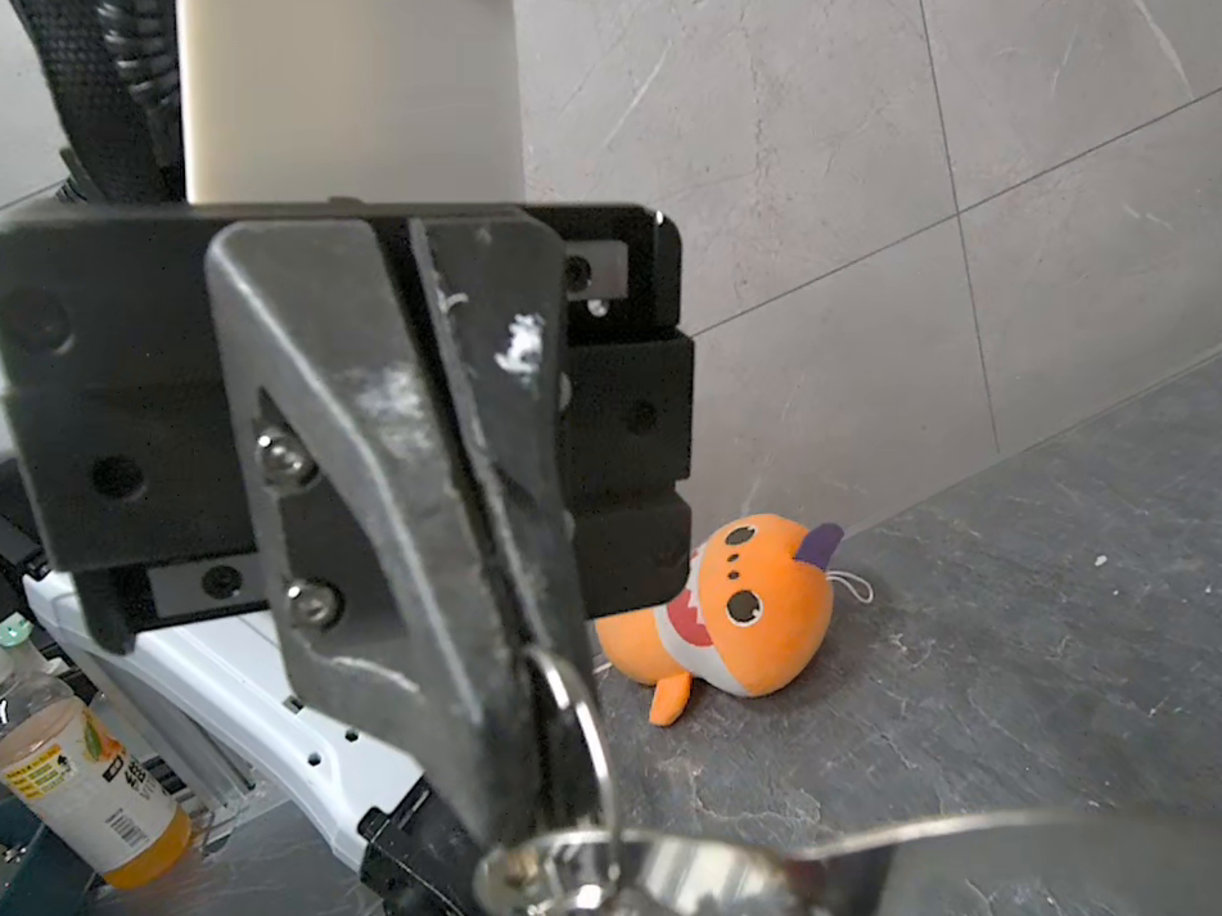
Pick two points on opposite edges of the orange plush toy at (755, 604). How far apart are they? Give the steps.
Real span ≈ 16.9 cm
Endpoints: (649, 685), (840, 541)
Span in the image = √((840 - 649)² + (685 - 541)²) = 239 px
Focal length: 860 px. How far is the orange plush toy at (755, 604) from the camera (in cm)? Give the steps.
Depth = focal length × real span / span in the image = 860 × 16.9 / 239 = 60.8 cm
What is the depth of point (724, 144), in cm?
65.1
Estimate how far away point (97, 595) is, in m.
0.132
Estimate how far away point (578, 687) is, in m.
0.081
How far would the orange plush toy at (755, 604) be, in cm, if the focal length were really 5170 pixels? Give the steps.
Depth = focal length × real span / span in the image = 5170 × 16.9 / 239 = 365.6 cm
